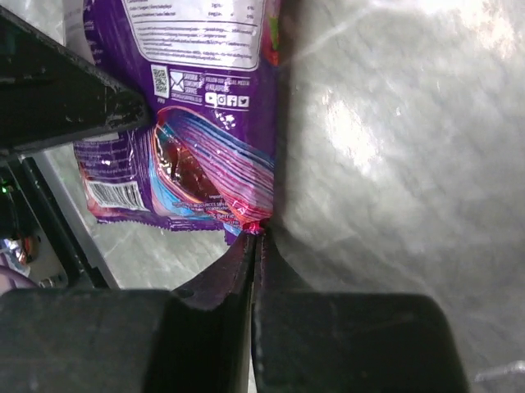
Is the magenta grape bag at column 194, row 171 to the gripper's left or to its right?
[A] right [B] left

B

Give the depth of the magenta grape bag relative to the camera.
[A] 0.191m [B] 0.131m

B

